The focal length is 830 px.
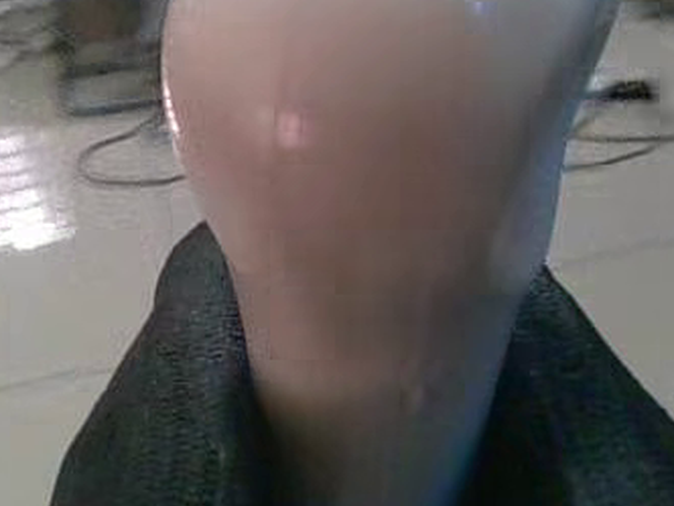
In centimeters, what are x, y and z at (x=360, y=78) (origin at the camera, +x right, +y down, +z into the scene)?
(0.2, -1.4, 6.4)

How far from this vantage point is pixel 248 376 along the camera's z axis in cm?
6.6

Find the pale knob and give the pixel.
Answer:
(382, 159)

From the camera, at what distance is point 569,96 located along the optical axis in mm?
70

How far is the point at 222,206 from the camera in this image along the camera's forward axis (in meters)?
0.06

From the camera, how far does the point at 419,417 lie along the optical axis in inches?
2.55

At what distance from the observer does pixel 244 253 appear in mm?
59

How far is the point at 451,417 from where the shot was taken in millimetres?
66

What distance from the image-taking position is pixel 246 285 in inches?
2.40

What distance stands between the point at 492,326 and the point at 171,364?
26mm

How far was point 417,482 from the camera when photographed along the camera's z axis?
0.228 ft

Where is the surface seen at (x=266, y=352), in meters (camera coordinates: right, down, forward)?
(-0.005, 0.007, 0.062)
